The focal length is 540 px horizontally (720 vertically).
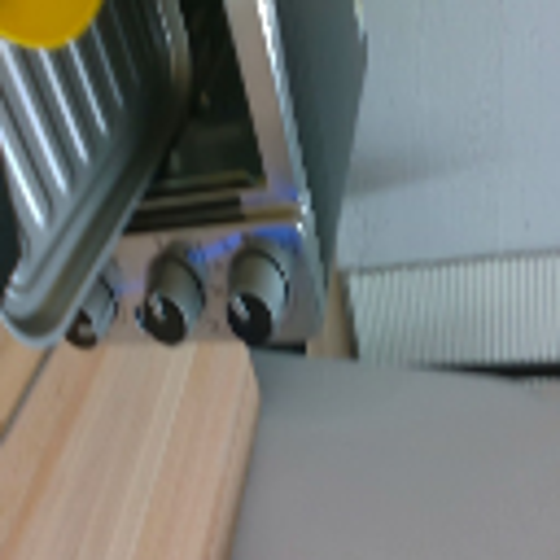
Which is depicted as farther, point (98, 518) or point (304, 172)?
point (98, 518)

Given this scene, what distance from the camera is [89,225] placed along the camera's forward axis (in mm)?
319

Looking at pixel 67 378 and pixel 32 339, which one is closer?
pixel 32 339

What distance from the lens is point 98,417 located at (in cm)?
45.8

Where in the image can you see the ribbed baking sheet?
[89,164]

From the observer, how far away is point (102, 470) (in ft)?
1.502

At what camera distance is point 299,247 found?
32.3 cm

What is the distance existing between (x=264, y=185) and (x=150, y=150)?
0.090 m

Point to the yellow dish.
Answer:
[45, 19]

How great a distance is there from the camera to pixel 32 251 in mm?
288

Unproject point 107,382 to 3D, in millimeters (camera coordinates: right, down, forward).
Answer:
(-150, 68, 470)

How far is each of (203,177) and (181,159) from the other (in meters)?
0.029

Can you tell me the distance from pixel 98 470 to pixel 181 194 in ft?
0.692

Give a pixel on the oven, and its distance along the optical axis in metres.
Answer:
[295, 111], 0.311 metres

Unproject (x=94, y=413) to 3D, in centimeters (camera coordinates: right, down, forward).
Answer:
(-15.5, 8.4, 45.2)

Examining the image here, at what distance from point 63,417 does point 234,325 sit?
0.176 m

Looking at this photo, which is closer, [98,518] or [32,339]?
[32,339]

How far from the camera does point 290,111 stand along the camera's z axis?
304 mm

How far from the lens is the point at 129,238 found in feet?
1.145

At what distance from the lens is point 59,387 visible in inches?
16.47
